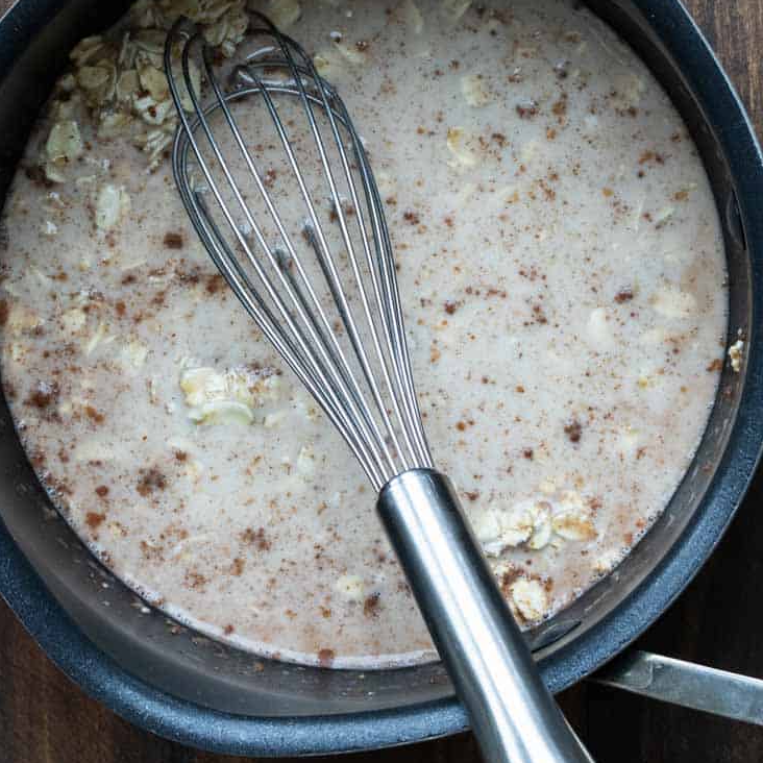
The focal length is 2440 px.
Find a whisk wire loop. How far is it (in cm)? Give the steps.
Position in the image: (275, 251)
Opposite edges: (189, 22), (402, 469)
Apparent size = sqrt((402 - 189)^2 + (469 - 22)^2) = 495 px
Actual size ≈ 11.4 cm
Distance = focal length * actual size / apparent size = 2440 * 11.4 / 495 = 56.2 cm
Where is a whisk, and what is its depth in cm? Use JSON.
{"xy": [361, 380], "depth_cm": 56.2}
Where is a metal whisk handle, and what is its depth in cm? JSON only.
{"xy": [517, 728], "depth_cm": 47.0}
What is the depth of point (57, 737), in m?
0.559
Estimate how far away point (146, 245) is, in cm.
56.2
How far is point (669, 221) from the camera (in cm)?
55.3
